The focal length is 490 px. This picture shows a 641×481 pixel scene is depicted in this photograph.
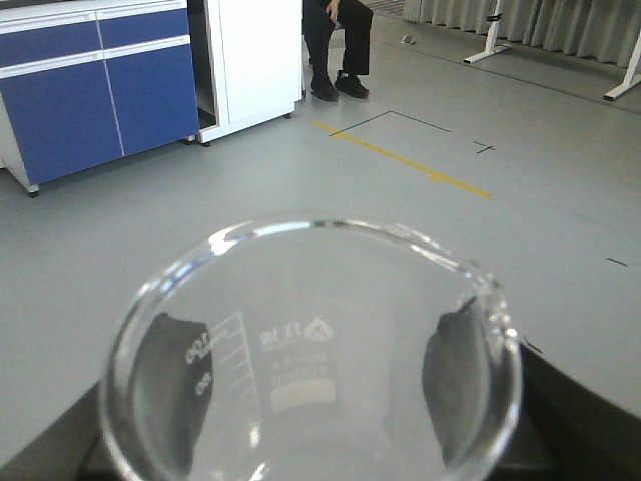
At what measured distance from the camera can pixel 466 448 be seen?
0.086 metres

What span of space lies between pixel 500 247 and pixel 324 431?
74.63 inches

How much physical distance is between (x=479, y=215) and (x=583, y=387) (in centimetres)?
206.0

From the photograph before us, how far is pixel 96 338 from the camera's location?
145.4cm

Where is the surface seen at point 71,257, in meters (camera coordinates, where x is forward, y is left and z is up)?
(1.755, 0.874, -0.115)

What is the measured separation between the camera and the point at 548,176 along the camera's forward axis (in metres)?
2.356

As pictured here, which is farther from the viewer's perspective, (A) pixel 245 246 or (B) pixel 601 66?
(B) pixel 601 66

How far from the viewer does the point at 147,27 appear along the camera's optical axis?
6.653 feet

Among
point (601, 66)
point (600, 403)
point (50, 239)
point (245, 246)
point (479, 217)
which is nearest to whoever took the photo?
point (600, 403)

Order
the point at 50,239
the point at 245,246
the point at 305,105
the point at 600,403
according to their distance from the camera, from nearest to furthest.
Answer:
1. the point at 600,403
2. the point at 245,246
3. the point at 50,239
4. the point at 305,105

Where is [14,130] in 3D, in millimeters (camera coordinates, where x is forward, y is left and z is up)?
(1841, 1126, 346)

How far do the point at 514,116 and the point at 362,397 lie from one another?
10.316 ft

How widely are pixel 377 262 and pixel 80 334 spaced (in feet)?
5.118

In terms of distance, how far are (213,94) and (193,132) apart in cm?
21.2

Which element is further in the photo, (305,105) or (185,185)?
(305,105)

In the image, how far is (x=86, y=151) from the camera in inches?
81.42

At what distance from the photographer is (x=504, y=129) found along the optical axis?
2805 mm

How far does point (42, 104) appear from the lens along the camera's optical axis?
1.870m

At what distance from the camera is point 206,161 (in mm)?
2378

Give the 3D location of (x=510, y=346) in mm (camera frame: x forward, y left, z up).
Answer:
(95, -36, -23)

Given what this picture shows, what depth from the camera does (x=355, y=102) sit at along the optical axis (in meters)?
3.083

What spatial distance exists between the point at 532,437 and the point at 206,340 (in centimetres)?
6.5

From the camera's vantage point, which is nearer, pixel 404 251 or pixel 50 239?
pixel 404 251
